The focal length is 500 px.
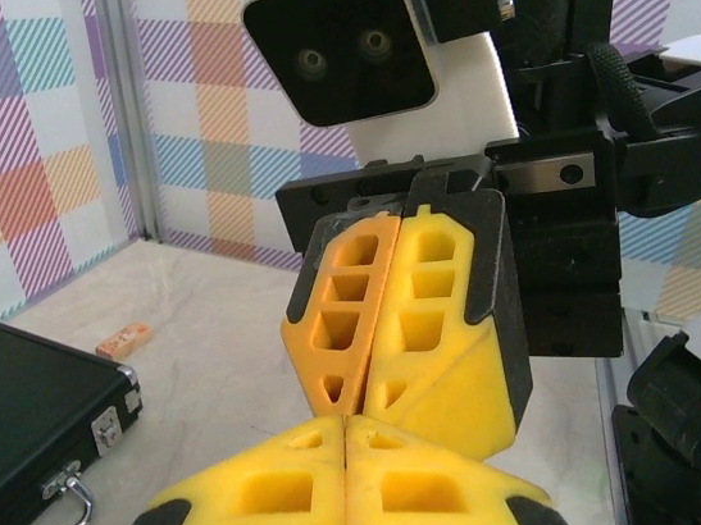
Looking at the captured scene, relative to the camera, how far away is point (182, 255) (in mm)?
799

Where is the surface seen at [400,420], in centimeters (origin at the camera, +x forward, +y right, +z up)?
(9.5, 0.9, -3.0)

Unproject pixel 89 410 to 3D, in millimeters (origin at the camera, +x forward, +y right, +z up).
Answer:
(426, -224, -127)

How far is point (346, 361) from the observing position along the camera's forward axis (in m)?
0.11

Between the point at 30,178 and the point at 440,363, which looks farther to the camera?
the point at 30,178

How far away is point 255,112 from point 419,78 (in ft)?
2.21

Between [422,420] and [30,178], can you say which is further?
[30,178]

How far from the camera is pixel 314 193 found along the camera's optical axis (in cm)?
16.1

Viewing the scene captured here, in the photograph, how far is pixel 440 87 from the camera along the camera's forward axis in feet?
0.46

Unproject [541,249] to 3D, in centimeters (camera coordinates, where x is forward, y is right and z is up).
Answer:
(14.6, 5.5, 0.4)

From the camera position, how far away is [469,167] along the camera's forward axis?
0.447 feet

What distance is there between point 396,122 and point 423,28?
0.04m

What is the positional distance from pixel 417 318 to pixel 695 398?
0.36 meters

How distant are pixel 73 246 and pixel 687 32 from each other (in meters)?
0.86

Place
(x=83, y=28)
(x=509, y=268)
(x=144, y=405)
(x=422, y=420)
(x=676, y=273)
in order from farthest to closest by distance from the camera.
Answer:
(x=83, y=28) → (x=676, y=273) → (x=144, y=405) → (x=509, y=268) → (x=422, y=420)

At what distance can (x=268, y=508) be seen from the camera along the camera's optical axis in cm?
7.4

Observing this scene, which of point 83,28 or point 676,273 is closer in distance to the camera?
point 676,273

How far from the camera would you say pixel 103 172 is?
2.630 feet

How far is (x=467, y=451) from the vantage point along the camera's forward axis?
0.10m

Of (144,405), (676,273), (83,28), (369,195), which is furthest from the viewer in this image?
(83,28)

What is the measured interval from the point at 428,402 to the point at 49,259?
0.78 m

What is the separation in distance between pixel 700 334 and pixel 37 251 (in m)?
0.78

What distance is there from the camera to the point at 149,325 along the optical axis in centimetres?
62.9
